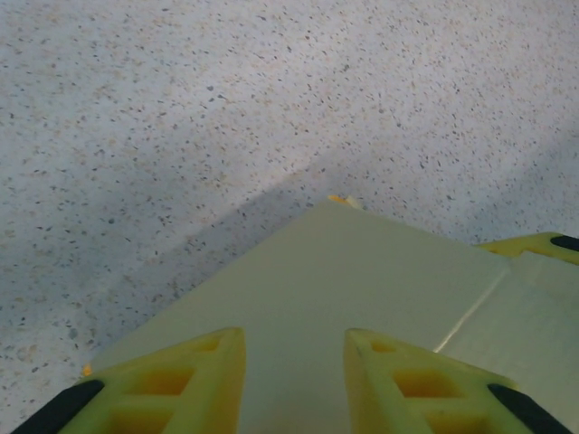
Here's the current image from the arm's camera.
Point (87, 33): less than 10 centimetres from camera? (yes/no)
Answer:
no
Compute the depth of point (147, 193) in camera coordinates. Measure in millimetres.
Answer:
It's roughly 213 millimetres from the lens.
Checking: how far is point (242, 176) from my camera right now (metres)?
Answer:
Approximately 0.231 metres.
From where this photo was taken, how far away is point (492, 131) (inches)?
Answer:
I'd estimate 11.7 inches.
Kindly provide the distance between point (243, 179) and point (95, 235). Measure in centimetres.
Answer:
Around 9.3 centimetres.
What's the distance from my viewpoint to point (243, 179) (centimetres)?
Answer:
Close to 23.0 centimetres.
